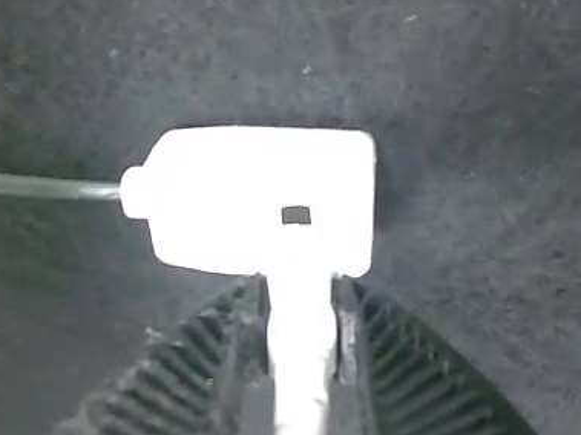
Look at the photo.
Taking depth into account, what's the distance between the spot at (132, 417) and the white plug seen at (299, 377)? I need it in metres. 0.034 meters
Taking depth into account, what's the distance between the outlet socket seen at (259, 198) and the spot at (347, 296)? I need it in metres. 0.034 meters
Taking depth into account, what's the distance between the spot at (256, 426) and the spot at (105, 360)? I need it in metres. 0.049 meters
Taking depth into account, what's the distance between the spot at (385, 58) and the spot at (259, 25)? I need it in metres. 0.027 meters
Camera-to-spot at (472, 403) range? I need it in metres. 0.096 meters
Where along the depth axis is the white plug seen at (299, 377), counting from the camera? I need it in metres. 0.121 meters
